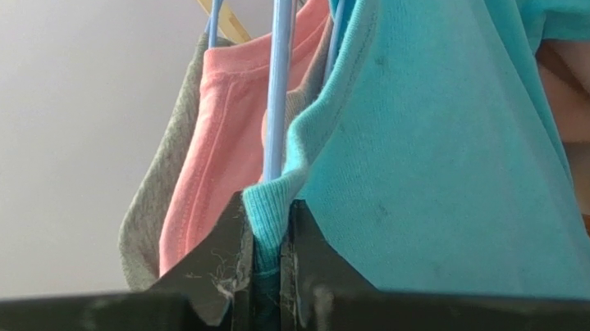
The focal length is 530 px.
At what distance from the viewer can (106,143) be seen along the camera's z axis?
2.322 feet

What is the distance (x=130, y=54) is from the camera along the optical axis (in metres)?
0.700

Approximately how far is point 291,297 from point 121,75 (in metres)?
0.675

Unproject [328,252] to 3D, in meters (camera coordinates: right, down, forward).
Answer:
(0.006, 0.017, 0.103)

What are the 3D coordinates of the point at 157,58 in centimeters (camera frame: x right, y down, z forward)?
(-18.8, -14.6, 71.2)

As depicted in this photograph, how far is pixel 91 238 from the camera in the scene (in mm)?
720

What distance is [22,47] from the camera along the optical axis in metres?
0.659

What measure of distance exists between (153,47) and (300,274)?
0.671 metres

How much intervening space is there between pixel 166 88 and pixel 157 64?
34 millimetres

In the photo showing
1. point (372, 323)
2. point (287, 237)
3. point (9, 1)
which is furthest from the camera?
point (9, 1)

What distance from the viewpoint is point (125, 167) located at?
0.719m

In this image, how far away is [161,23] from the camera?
2.315ft

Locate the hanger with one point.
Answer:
[284,20]

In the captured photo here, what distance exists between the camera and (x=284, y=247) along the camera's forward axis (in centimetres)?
10.7

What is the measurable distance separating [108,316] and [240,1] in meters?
0.755

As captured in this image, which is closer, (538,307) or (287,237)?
(538,307)

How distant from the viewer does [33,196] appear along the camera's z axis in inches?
27.14

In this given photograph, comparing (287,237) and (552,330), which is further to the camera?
(287,237)
